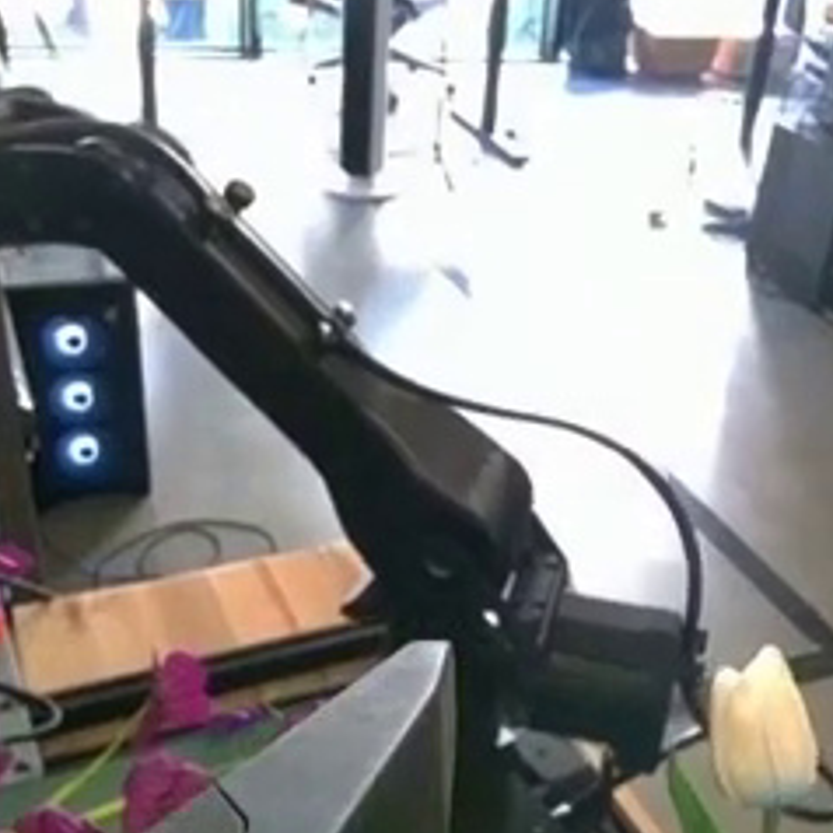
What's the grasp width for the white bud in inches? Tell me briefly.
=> Best guess: 1.2in.
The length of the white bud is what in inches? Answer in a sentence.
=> My estimate is 1.7in.
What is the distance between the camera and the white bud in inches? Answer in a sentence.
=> I'd say 13.6in.
